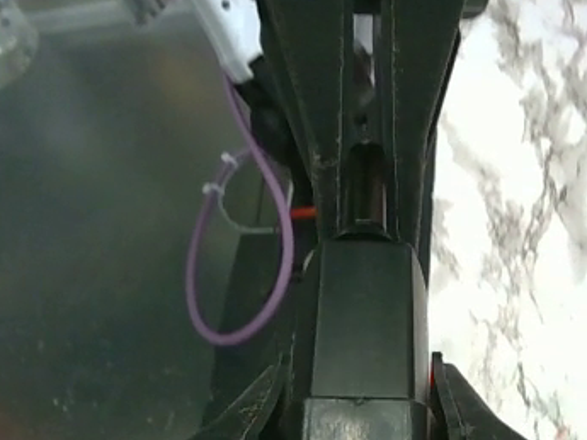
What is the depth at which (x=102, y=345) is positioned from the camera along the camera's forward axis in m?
0.557

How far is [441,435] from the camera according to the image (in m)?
0.106

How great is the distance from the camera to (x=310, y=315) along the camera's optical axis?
4.53 inches

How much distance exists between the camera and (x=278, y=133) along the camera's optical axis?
1.528ft

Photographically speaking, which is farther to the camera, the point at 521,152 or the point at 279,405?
the point at 521,152

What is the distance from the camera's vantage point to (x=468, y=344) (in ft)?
1.479

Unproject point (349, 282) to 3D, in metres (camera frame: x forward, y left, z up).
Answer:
(0.118, -0.010, -0.011)

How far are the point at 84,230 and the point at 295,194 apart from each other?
205 mm

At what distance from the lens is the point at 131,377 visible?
0.530 meters

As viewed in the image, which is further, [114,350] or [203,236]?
[203,236]

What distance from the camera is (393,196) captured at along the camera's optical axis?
14.2 centimetres

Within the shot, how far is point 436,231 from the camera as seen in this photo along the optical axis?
20.23 inches

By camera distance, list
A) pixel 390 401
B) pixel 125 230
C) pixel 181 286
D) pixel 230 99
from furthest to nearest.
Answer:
pixel 125 230, pixel 181 286, pixel 230 99, pixel 390 401

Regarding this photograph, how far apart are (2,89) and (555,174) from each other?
61.8 centimetres

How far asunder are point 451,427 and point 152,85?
0.672 metres

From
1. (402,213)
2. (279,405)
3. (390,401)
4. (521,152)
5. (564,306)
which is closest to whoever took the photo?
(390,401)

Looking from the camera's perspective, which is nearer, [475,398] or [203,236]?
[475,398]

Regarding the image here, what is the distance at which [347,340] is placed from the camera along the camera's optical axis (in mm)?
110

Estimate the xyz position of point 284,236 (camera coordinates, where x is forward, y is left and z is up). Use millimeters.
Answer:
(525, 6, -14)

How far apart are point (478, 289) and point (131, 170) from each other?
357 millimetres

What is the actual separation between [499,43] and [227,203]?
284 millimetres

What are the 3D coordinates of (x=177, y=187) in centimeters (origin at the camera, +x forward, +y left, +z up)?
(63.2, 10.2, 2.8)

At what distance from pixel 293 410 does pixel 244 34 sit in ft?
1.201
